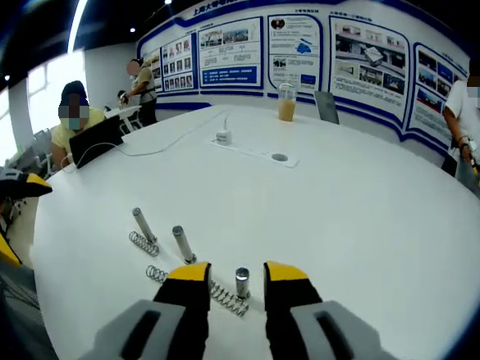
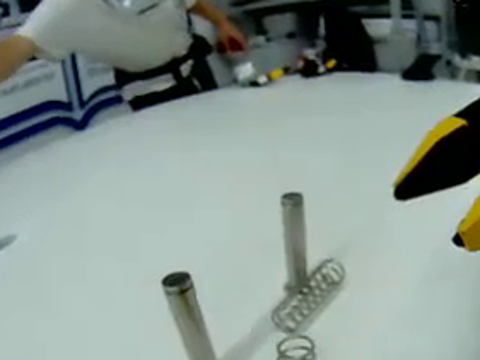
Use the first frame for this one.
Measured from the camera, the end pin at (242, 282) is 0.12 metres away.
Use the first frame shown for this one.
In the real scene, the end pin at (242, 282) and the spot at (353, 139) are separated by 0.72 metres, point to point.
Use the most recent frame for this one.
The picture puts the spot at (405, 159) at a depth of 0.39 metres.
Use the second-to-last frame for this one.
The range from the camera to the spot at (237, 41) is 1.83 metres.
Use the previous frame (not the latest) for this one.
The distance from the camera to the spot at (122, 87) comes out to 3.27 metres.
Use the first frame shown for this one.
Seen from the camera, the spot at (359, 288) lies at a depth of 0.14 metres.
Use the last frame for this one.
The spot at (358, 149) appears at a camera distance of 0.44 metres.
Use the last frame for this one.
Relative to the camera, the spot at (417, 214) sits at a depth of 0.27 metres.
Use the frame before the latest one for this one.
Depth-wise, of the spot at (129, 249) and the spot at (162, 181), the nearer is the spot at (129, 249).
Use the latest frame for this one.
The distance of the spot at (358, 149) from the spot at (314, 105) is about 0.37 metres.
